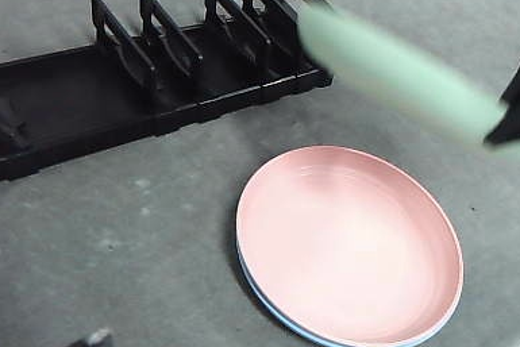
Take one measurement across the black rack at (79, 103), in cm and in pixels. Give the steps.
Real span ≈ 13.4 cm
Edge pixels: (90, 6), (131, 141)
Span in pixels = √((131 − 90)² + (141 − 6)²) = 141 px
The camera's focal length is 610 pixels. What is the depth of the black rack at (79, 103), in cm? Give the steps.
Distance from the camera = focal length × real span / span in pixels = 610 × 13.4 / 141 = 58.0 cm
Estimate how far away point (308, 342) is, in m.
0.481
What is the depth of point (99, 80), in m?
0.580
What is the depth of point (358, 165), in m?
0.592
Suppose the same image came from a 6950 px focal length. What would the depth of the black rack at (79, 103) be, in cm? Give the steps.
Distance from the camera = focal length × real span / span in pixels = 6950 × 13.4 / 141 = 660.5 cm
